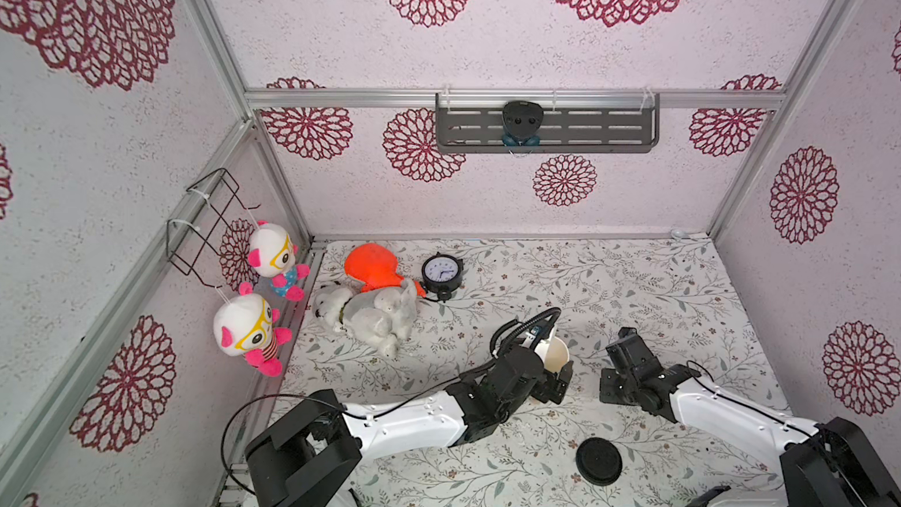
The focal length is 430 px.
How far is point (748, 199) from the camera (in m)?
1.136
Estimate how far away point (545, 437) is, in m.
0.879
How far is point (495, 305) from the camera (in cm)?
109.0
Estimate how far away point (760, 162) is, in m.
1.063
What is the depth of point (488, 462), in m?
0.845
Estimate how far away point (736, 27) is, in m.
0.858
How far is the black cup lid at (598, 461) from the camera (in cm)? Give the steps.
Opposite edges: (598, 437), (598, 485)
Actual size ≈ 8.9 cm
Size in pixels = 485 - 437 = 48 px
Depth = focal length * actual size / size in pixels = 430 * 8.9 / 48 = 79.7 cm
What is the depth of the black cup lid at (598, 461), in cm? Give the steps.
Opposite edges: (574, 461), (622, 461)
Actual size ≈ 9.3 cm
Size in pixels = 622 - 574 = 48 px
Depth = focal length * actual size / size in pixels = 430 * 9.3 / 48 = 83.3 cm
